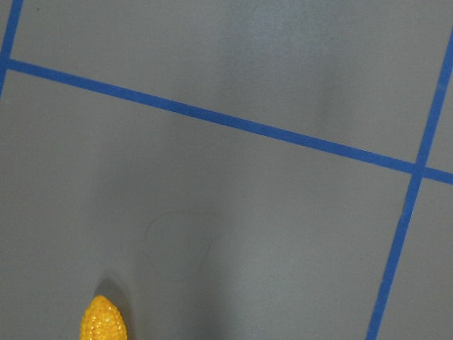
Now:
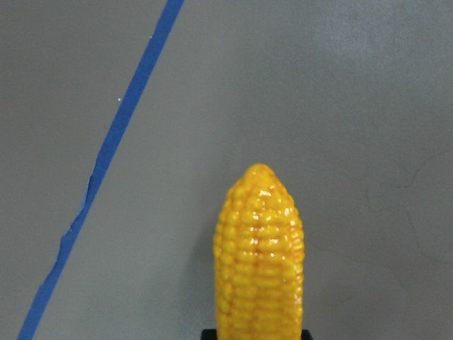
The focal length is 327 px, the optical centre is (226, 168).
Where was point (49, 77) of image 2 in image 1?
out of view
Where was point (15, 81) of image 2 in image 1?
out of view
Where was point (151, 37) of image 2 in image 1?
out of view
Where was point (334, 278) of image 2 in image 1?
[126, 280]
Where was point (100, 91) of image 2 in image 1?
out of view
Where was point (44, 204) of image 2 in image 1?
out of view
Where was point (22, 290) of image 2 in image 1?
out of view
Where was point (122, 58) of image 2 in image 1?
out of view
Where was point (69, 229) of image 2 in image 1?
out of view
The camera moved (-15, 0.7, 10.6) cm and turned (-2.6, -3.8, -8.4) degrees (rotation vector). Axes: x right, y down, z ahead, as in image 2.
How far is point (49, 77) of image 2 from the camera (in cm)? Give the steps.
Same point in image 1: out of view, so can't triangulate
Depth by eye ≈ 21.9 cm
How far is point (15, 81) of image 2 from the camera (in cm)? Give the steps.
Same point in image 1: out of view, so can't triangulate
Depth by eye ≈ 22.1 cm
